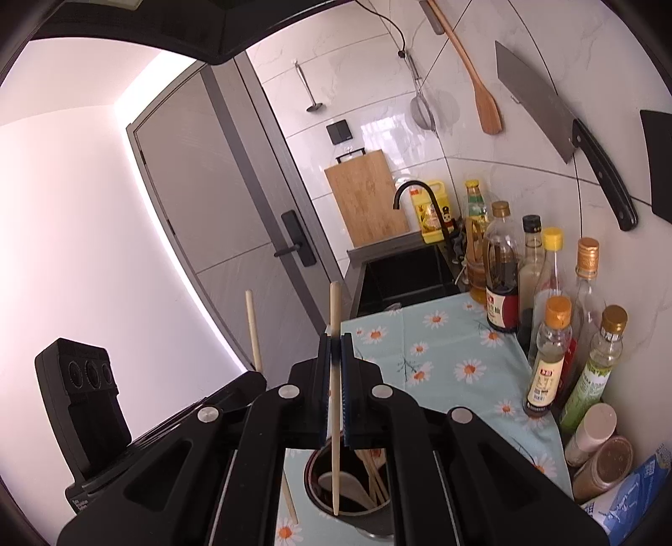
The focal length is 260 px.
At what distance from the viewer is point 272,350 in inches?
62.39

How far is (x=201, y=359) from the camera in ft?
4.705

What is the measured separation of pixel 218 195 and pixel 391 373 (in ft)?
3.785

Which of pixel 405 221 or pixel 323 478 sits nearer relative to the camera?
pixel 323 478

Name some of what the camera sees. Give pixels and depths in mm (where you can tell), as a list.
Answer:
- pale spoon [345, 480]: 201 mm
- utensil holder [370, 516]

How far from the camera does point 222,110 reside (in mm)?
956

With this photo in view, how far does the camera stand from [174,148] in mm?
1073

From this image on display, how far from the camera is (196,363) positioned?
54.44 inches

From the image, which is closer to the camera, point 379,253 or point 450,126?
point 450,126

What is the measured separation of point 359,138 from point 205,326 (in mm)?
1428

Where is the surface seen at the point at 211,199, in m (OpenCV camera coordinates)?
(-0.635, -0.413, 1.186)

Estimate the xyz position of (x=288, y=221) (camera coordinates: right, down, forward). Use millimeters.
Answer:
(-209, -262, 1158)

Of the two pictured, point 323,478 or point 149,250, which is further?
point 149,250

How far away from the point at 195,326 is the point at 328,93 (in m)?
1.494

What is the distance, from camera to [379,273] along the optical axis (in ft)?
3.550

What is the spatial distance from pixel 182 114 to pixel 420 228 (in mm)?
1340

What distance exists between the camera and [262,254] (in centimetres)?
127.8

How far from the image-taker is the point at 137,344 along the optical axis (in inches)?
40.99
